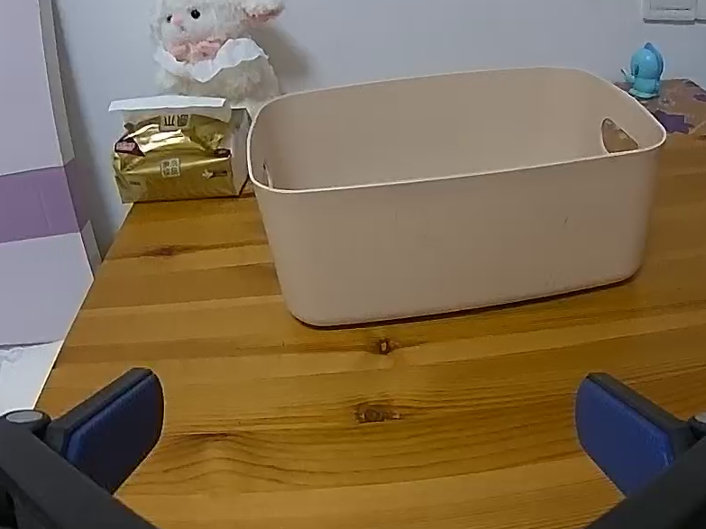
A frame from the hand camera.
Question: Moving the beige plastic bin at (x=452, y=207) toward the gold tissue pack at (x=177, y=156): is that a move to the left or to the right in this view?
Answer: Left

Question: Given that the white plush lamb at (x=211, y=35) won't move, must the beige plastic bin at (x=452, y=207) go left or right to reach it?
Answer: Left

Question: Is the small blue figurine at (x=646, y=69) found to the left or right of the beige plastic bin at (x=452, y=207) in this wrist-cam image?
Answer: Right

Question: Is the width of the beige plastic bin at (x=452, y=207) smaller than 20cm? Write 1 for yes and 0 for no.
Answer: 0

Question: In camera depth, does carrying the beige plastic bin at (x=452, y=207) to the small blue figurine at (x=646, y=69) take it farther from the lens or closer to the lens?
Answer: Farther

Question: Okay, so there's the beige plastic bin at (x=452, y=207). Is the white plush lamb at (x=211, y=35) closer to the camera than that, or farther?
Answer: Farther

